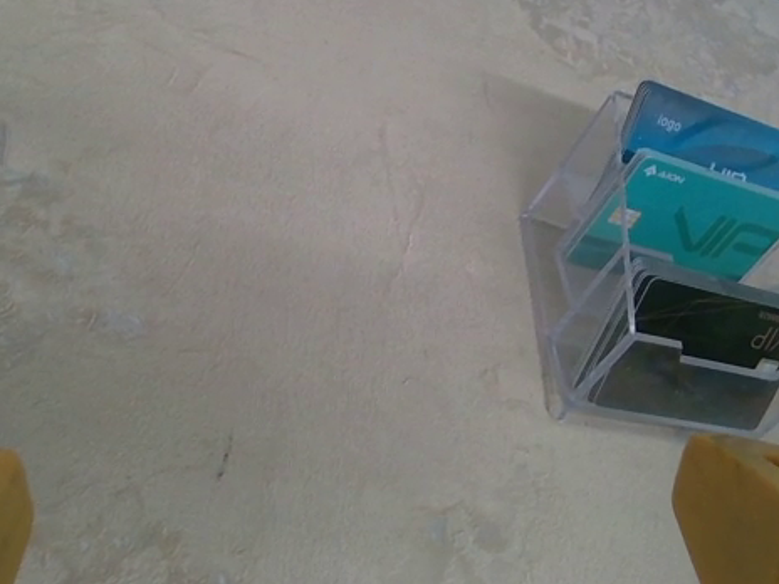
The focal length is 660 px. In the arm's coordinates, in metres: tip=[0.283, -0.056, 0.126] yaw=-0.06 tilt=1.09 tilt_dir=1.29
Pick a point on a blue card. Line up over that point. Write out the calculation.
Blue card: at (669, 121)
Spot straight below the gripper: (184, 563)
Offset right in the image ≈ 0.157 m
Offset up in the image ≈ 0.161 m
Image right, in the arm's axes = (cos(yaw), sin(yaw)) = (cos(-0.06), sin(-0.06)) = (0.998, -0.060)
Image up, in the arm's axes = (-sin(yaw), cos(yaw)) = (0.060, 0.998)
Move = offset right * image right + offset up * image up = 0.157 * (0.998, -0.060) + 0.161 * (0.060, 0.998) = (0.166, 0.151) m
Target = tip + move = (0.283, -0.056) + (0.166, 0.151) = (0.449, 0.095) m
Length of the move = sqrt(0.166^2 + 0.151^2) = 0.224 m
Lined up before moving (within 0.02 m)? 0.224 >= 0.02, so no
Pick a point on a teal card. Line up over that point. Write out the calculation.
Teal card: at (717, 222)
Spot straight below the gripper: (184, 563)
Offset right in the image ≈ 0.187 m
Offset up in the image ≈ 0.128 m
Image right, in the arm's axes = (cos(yaw), sin(yaw)) = (cos(-0.06), sin(-0.06)) = (0.998, -0.060)
Image up, in the arm's axes = (-sin(yaw), cos(yaw)) = (0.060, 0.998)
Move = offset right * image right + offset up * image up = 0.187 * (0.998, -0.060) + 0.128 * (0.060, 0.998) = (0.194, 0.117) m
Target = tip + move = (0.283, -0.056) + (0.194, 0.117) = (0.477, 0.061) m
Length of the move = sqrt(0.194^2 + 0.117^2) = 0.227 m
Lined up before moving (within 0.02 m)? 0.227 >= 0.02, so no
